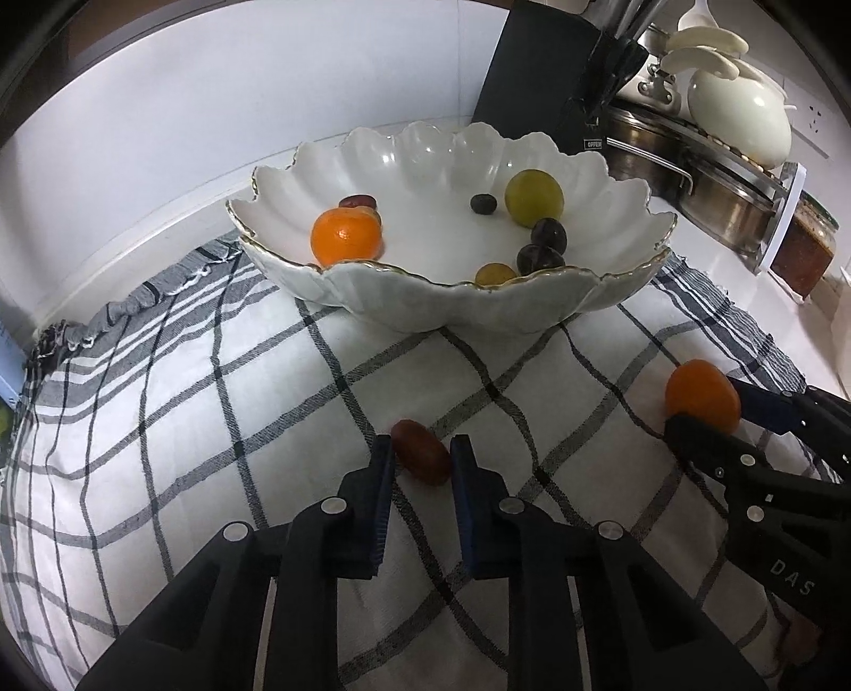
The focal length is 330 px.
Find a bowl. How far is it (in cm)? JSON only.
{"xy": [424, 174], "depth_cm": 27.0}
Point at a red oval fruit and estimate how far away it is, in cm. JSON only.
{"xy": [420, 452], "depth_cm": 11.7}
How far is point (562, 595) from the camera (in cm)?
4.6
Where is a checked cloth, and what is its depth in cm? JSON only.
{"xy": [223, 402], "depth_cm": 14.7}
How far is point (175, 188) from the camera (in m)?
0.21
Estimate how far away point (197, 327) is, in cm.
18.4
